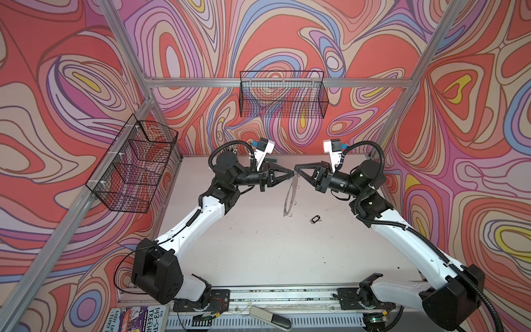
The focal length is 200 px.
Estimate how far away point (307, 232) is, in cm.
92.7
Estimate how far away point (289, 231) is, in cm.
92.7
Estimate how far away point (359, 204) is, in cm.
54.2
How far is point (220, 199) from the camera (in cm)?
55.5
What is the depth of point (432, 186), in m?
0.831
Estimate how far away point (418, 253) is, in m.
0.445
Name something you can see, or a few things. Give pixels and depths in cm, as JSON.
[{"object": "black key tag", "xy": [314, 219], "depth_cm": 96.3}]
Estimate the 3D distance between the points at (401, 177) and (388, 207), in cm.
61.4
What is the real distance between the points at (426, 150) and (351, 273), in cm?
60.3
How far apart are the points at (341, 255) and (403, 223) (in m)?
0.418
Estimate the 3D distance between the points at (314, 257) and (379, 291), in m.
0.272
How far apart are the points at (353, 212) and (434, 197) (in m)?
0.513
